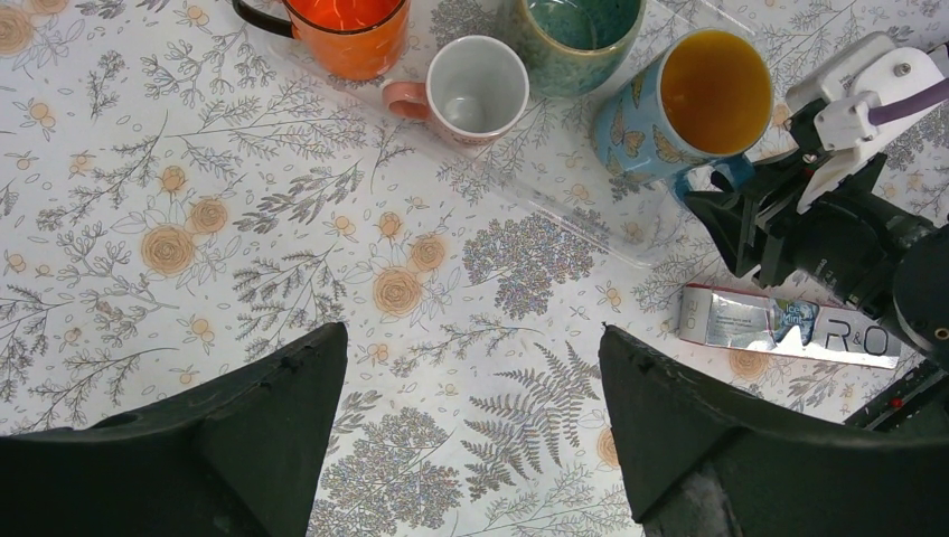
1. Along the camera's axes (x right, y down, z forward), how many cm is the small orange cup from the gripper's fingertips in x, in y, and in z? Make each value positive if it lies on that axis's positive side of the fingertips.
(-7.8, -17.7, 19.0)
